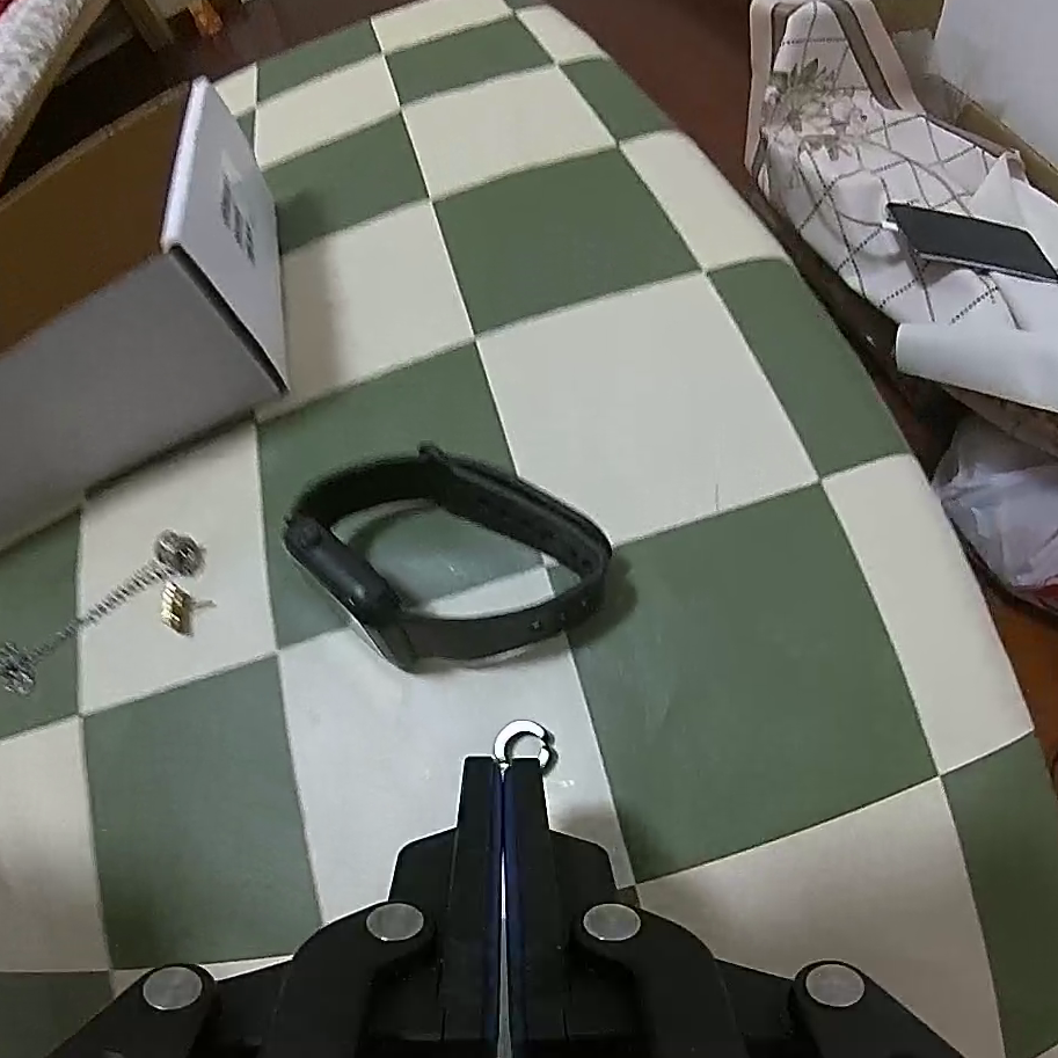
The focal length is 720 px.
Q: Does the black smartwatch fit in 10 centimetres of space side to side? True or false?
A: True
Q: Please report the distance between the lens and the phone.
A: 45.7 centimetres
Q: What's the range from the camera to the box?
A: 16.8 centimetres
